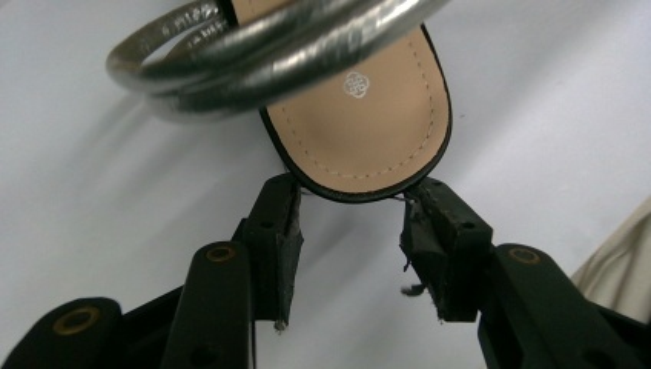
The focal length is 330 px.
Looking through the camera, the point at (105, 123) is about 137 millimeters away.
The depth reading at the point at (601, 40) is 152 millimeters.
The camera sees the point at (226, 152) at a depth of 140 millimeters.
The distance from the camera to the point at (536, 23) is 149 millimeters.
